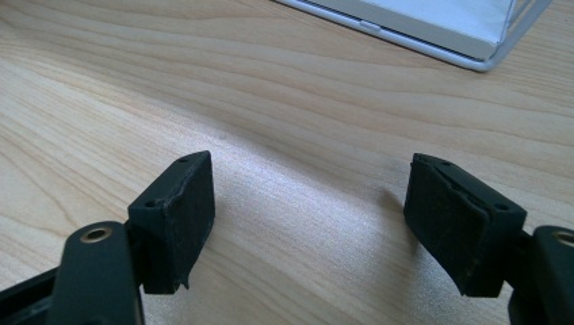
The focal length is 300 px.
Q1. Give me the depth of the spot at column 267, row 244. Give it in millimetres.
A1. 100mm

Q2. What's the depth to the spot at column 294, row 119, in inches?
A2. 4.9in

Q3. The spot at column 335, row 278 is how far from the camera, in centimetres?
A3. 9.5cm

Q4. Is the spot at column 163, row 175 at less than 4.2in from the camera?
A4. yes

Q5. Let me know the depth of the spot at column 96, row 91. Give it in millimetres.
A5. 131mm

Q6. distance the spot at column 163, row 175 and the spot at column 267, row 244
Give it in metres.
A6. 0.043m

